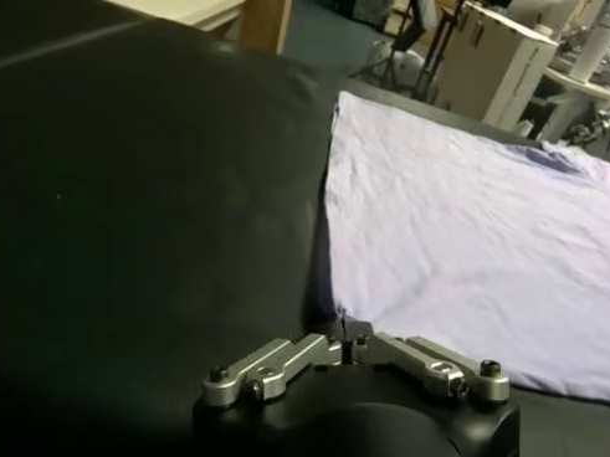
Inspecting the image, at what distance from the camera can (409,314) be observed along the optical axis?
26.0 cm

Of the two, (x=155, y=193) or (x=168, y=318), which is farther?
(x=155, y=193)

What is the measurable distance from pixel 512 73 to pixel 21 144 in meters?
1.310

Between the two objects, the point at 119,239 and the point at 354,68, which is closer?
the point at 119,239

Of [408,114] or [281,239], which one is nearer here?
[281,239]

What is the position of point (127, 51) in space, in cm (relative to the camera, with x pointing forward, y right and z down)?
(48.5, -20.7, -20.7)

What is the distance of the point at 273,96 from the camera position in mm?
496

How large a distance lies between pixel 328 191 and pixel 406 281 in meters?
0.111

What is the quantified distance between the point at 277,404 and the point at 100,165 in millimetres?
236

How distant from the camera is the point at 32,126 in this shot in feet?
1.055

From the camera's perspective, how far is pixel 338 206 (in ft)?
1.113

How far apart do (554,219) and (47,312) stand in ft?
1.498

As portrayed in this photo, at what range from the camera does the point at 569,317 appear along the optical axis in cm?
29.8

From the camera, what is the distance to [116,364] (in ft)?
0.632

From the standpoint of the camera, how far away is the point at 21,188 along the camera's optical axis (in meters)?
0.267

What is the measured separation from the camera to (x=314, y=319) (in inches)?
9.54

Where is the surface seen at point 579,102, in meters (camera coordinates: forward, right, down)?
(1.368, 0.962, -0.441)

